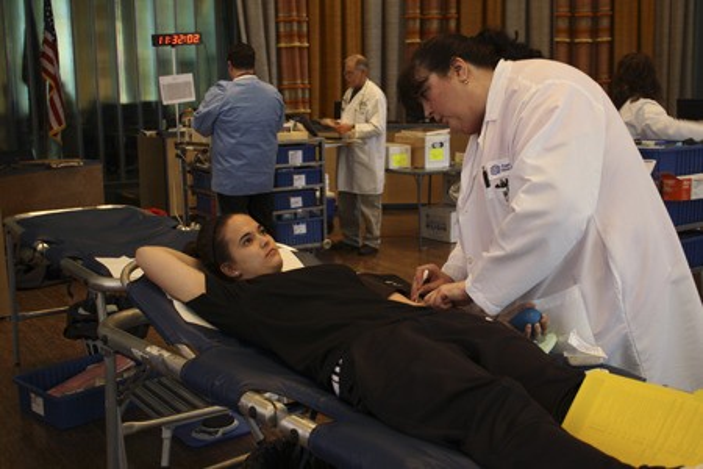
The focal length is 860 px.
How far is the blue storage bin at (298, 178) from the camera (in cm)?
506.2
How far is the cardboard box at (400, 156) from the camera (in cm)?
587.5
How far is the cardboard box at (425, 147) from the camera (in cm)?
580.5
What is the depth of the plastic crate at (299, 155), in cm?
503.9
